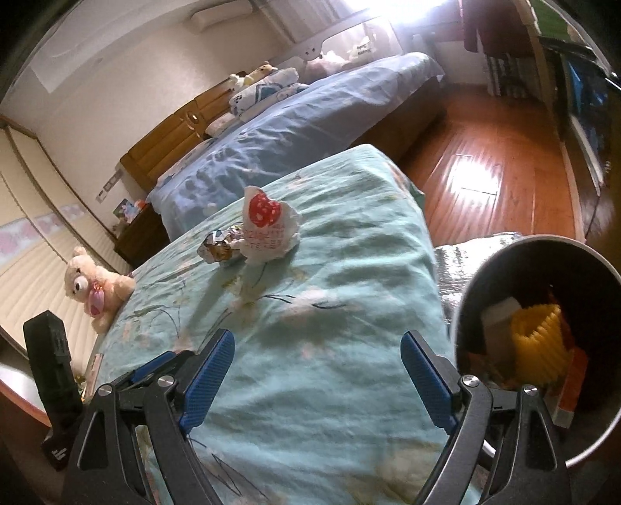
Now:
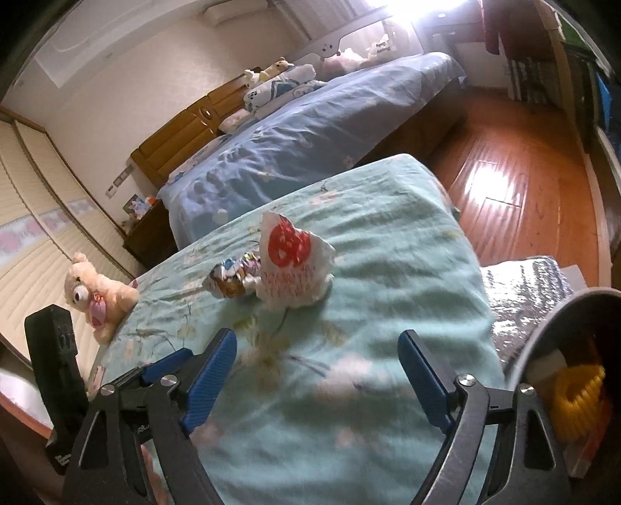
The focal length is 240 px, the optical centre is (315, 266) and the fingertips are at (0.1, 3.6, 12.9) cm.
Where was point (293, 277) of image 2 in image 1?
[268, 233]
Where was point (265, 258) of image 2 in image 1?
[246, 220]
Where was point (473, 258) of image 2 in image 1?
[412, 213]
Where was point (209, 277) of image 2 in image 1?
[202, 245]
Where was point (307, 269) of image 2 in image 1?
[278, 227]
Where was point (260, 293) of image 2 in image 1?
[243, 249]
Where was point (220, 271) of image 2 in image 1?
[211, 238]
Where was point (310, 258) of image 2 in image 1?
[280, 218]
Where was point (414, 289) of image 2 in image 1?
[360, 236]
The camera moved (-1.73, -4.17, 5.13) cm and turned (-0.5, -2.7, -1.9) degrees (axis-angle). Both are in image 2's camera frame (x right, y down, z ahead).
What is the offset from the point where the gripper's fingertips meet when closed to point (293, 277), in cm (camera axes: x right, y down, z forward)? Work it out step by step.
Match in image 1: (268, 233)
Lens distortion: small
Without the rotation = (268, 233) rotated by (0.5, 2.7, 1.9) degrees = (281, 230)
Disparity in y = 230 - 277 = -47 px
Pixels from centre = 230 - 266 = -36 px
Depth = (focal length * move down - pixels from centre * move ahead) / disparity = (240 * (-4.17) - (-36) * 5.13) / (-47) = (-1000.8 - (-184.68)) / (-47) = -816.12 / (-47) = 17.4 cm
Right of the camera = (x - centre x) * depth / focal length = (293 - 315) * 17.4 / 240 = -1.6 cm
Down from the camera = (y - centre y) * depth / focal length = (277 - 266) * 17.4 / 240 = 0.8 cm
Offset = (right, down, depth) - fingertips = (-1.6, 0.8, 17.4) - (0.1, 3.6, 12.9) = (-1.7, -2.8, 4.5) cm
Between the fingers? no
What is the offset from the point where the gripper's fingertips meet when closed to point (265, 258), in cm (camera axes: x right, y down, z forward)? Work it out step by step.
Match in image 1: (246, 220)
Lens distortion: small
Without the rotation = (246, 220) rotated by (0.5, 2.7, 1.9) degrees = (260, 216)
Disparity in y = 216 - 258 = -42 px
Pixels from centre = 216 - 266 = -50 px
Depth = (focal length * move down - pixels from centre * move ahead) / disparity = (240 * (-4.17) - (-50) * 5.13) / (-42) = (-1000.8 - (-256.5)) / (-42) = -744.3 / (-42) = 17.7 cm
Right of the camera = (x - centre x) * depth / focal length = (265 - 315) * 17.7 / 240 = -3.7 cm
Down from the camera = (y - centre y) * depth / focal length = (258 - 266) * 17.7 / 240 = -0.6 cm
Offset = (right, down, depth) - fingertips = (-3.7, -0.6, 17.7) - (0.1, 3.6, 12.9) = (-3.8, -4.2, 4.8) cm
Between the fingers? no
